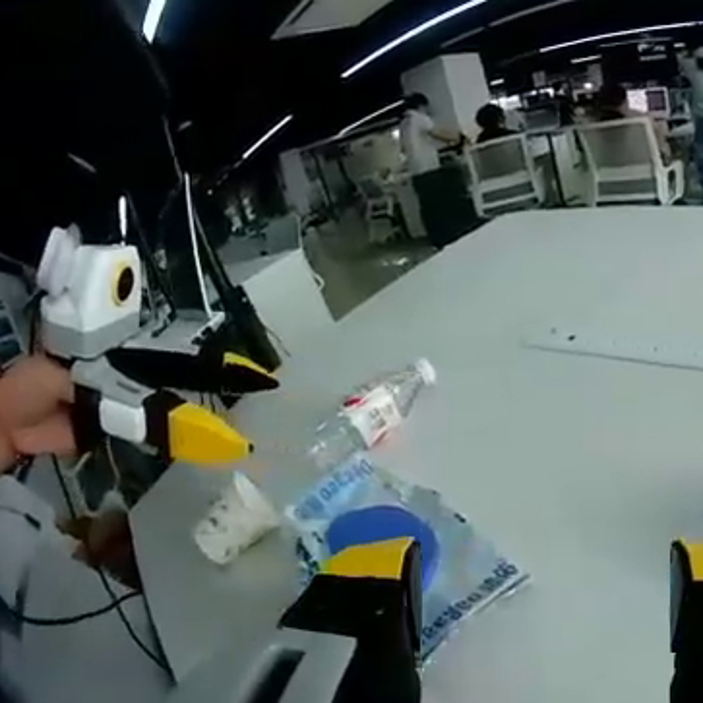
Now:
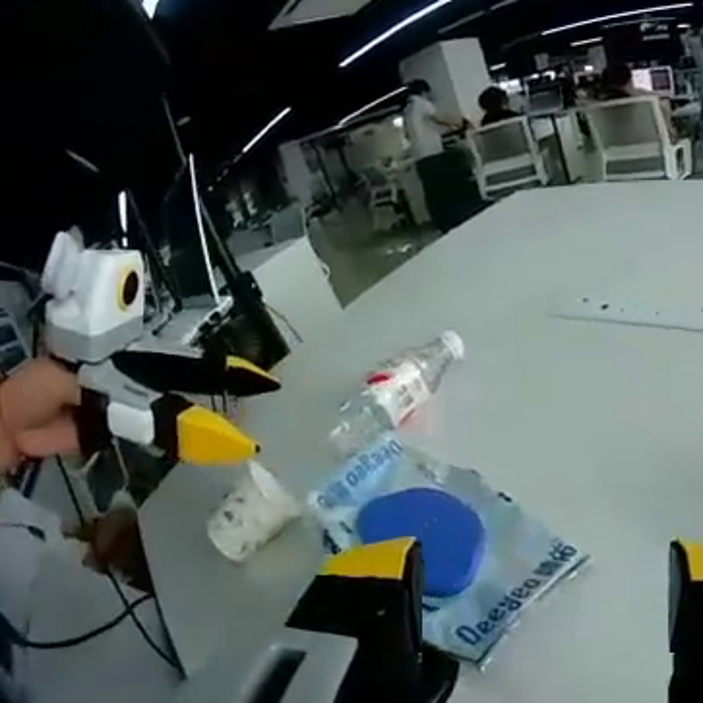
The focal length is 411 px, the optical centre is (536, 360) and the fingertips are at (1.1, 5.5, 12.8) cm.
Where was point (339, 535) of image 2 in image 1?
[312, 544]
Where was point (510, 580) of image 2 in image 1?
[456, 593]
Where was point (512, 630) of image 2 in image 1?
[451, 637]
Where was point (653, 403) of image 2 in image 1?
[607, 435]
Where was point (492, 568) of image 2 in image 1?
[442, 582]
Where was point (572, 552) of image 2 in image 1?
[513, 571]
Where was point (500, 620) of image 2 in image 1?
[442, 627]
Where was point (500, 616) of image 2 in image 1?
[443, 624]
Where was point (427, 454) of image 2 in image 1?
[394, 474]
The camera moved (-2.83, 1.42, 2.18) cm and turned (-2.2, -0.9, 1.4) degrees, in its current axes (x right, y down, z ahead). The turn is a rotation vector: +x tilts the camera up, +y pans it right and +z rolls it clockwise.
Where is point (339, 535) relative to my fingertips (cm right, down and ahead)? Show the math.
In image 1: (312, 544)
Lens distortion: too large to triangulate
Depth ≈ 25.3 cm
Right of the camera ≈ -14.3 cm
Down from the camera ≈ 12.7 cm
From the fingertips = (right, down, depth) - fingertips = (-14.3, 12.7, 25.3) - (1.1, 5.5, 12.8) = (-15.4, 7.2, 12.5) cm
Between the fingers? no
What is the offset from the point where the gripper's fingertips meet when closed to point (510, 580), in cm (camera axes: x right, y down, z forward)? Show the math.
In image 1: (456, 593)
Lens distortion: too large to triangulate
Depth ≈ 21.3 cm
Right of the camera ≈ -1.5 cm
Down from the camera ≈ 12.8 cm
From the fingertips = (right, down, depth) - fingertips = (-1.5, 12.8, 21.3) - (1.1, 5.5, 12.8) = (-2.6, 7.3, 8.5) cm
Between the fingers? no
